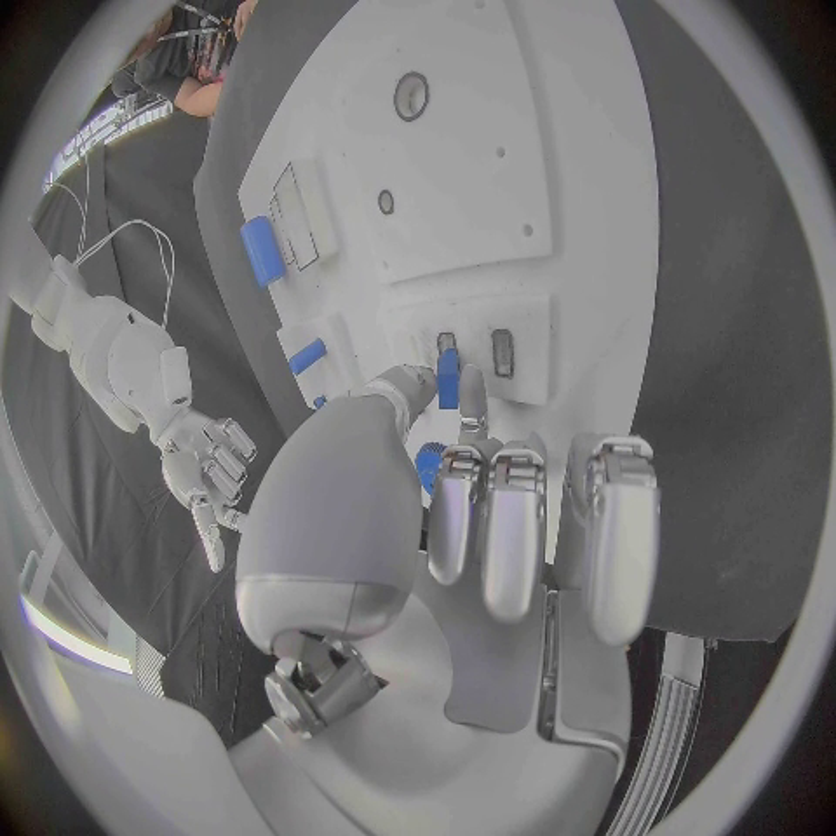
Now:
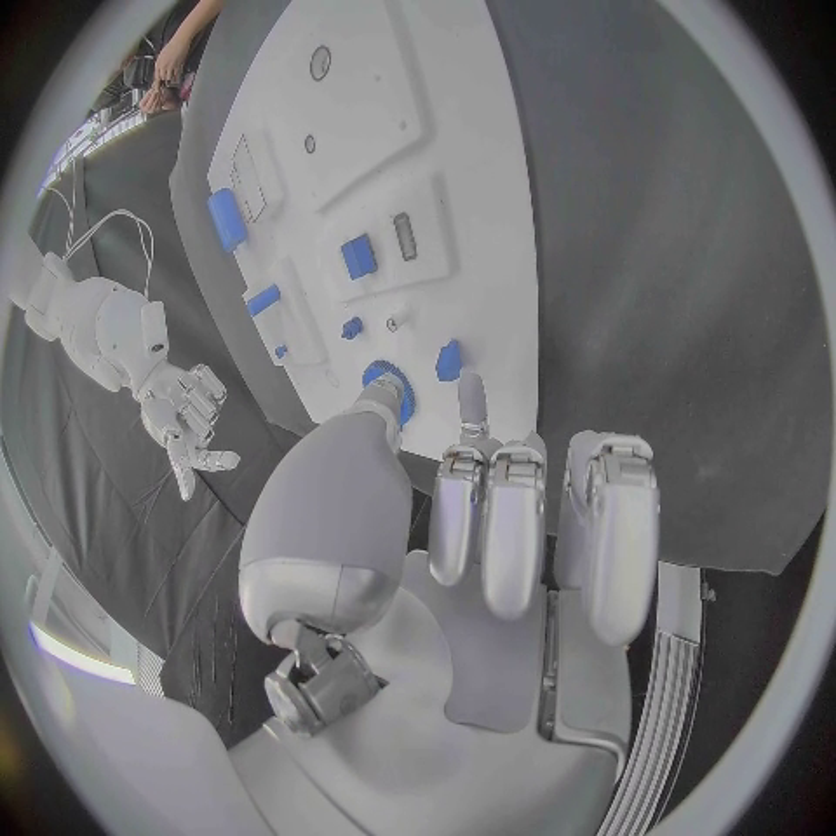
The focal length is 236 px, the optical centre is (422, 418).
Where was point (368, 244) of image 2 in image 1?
[453, 346]
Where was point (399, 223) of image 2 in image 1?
[498, 338]
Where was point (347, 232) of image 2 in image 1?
[427, 321]
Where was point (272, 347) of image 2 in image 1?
[310, 397]
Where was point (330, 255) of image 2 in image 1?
[397, 334]
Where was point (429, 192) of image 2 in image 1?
[542, 318]
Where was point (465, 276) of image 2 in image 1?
[558, 404]
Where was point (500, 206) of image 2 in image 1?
[612, 352]
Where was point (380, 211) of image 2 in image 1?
[475, 316]
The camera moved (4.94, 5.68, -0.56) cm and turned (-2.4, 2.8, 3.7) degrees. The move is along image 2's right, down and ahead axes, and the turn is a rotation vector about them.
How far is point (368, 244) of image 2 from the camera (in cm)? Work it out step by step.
In image 1: (453, 346)
Lens distortion: too large to triangulate
Estimated depth ≈ 14.8 cm
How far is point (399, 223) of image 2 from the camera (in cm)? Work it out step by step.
In image 1: (498, 338)
Lens distortion: too large to triangulate
Estimated depth ≈ 13.2 cm
